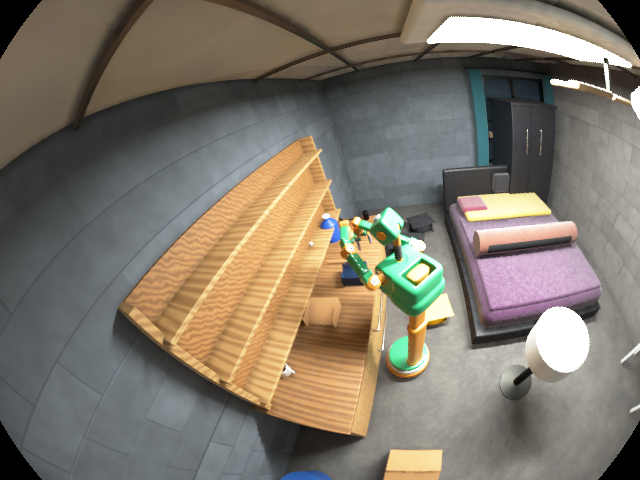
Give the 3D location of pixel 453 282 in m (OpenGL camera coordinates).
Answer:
(1.625, -0.517, -2.327)

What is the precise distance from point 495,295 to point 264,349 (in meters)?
1.95

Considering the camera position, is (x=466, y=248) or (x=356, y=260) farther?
(x=466, y=248)

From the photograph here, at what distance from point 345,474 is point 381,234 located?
196.6cm

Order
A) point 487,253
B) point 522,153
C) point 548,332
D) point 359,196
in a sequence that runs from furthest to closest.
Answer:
point 359,196
point 522,153
point 487,253
point 548,332

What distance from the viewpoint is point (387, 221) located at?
975 mm

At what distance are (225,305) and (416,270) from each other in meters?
1.00

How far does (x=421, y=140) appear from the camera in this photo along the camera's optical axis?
3.16 metres

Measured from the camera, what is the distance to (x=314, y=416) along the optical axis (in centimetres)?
97.0

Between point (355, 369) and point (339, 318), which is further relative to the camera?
point (339, 318)

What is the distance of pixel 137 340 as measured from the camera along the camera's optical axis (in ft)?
1.95

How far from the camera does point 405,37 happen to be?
2.811 feet

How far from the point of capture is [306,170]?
2135mm

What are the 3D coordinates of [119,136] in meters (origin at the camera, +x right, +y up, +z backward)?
(-0.804, 0.415, -0.558)

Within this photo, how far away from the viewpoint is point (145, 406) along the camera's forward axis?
51.9cm

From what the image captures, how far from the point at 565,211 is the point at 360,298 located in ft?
13.15

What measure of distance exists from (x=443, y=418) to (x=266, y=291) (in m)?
1.82

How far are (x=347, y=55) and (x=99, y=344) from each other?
2559 mm

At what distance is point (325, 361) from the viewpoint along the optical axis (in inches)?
49.46

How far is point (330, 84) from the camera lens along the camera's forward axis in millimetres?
2964

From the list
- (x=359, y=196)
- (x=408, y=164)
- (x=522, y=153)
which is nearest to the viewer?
(x=522, y=153)

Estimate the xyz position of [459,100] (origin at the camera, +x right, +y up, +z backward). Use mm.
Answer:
(2204, 2204, -2521)

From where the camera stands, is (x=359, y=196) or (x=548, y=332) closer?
(x=548, y=332)
